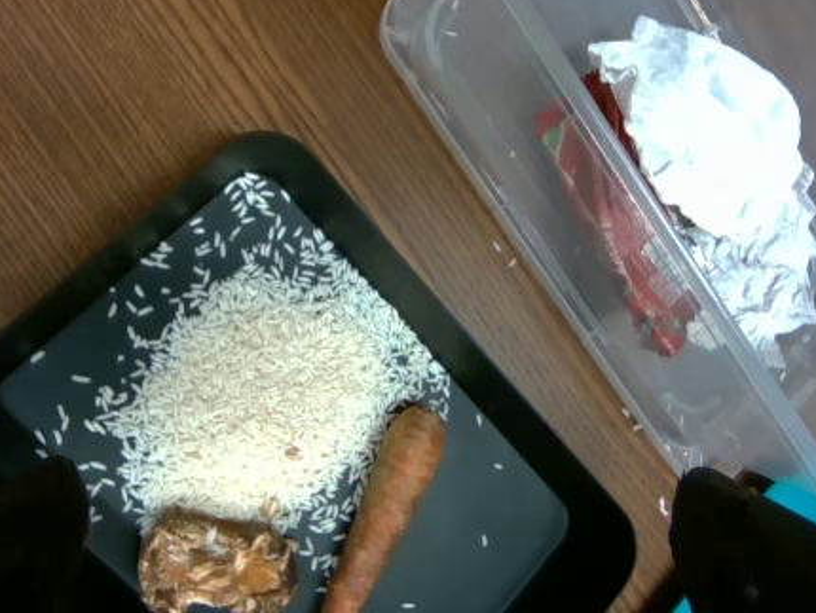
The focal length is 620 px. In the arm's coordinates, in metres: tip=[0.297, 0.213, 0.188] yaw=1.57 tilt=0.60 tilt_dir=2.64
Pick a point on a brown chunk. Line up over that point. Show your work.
Brown chunk: at (215, 566)
Where the gripper would land: (247, 371)
Error right in the image ~ -0.014 m
Error up in the image ~ -0.078 m
Image right, in the arm's axes = (cos(yaw), sin(yaw)) = (cos(1.57), sin(1.57)) = (0.001, 1.000)
Image up, in the arm's axes = (-sin(yaw), cos(yaw)) = (-1.000, 0.001)
Move = error right * image right + error up * image up = -0.014 * (0.001, 1.000) + (-0.078) * (-1.000, 0.001) = (0.078, -0.014) m
New position = tip + move = (0.297, 0.213) + (0.078, -0.014) = (0.375, 0.199) m
Distance to move = sqrt(0.078**2 + (-0.014)**2) = 0.079 m
Lined up to begin with (within 0.02 m)? 0.079 >= 0.02, so no
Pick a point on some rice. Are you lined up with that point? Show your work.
Rice: at (264, 376)
Where the gripper would land: (247, 371)
Error right in the image ~ 0.007 m
Error up in the image ~ -0.002 m
Image right, in the arm's axes = (cos(yaw), sin(yaw)) = (cos(1.57), sin(1.57)) = (0.001, 1.000)
Image up, in the arm's axes = (-sin(yaw), cos(yaw)) = (-1.000, 0.001)
Move = error right * image right + error up * image up = 0.007 * (0.001, 1.000) + (-0.002) * (-1.000, 0.001) = (0.002, 0.007) m
New position = tip + move = (0.297, 0.213) + (0.002, 0.007) = (0.299, 0.220) m
Distance to move = sqrt(0.002**2 + 0.007**2) = 0.007 m
Lined up (within 0.02 m)? 0.007 < 0.02, so yes
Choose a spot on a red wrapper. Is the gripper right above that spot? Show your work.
Red wrapper: at (629, 255)
Where the gripper would land: (247, 371)
Error right in the image ~ 0.164 m
Error up in the image ~ 0.054 m
Image right, in the arm's axes = (cos(yaw), sin(yaw)) = (cos(1.57), sin(1.57)) = (0.001, 1.000)
Image up, in the arm's axes = (-sin(yaw), cos(yaw)) = (-1.000, 0.001)
Move = error right * image right + error up * image up = 0.164 * (0.001, 1.000) + 0.054 * (-1.000, 0.001) = (-0.054, 0.164) m
New position = tip + move = (0.297, 0.213) + (-0.054, 0.164) = (0.243, 0.377) m
Distance to move = sqrt((-0.054)**2 + 0.164**2) = 0.173 m
Lined up (within 0.02 m)? 0.173 >= 0.02, so no
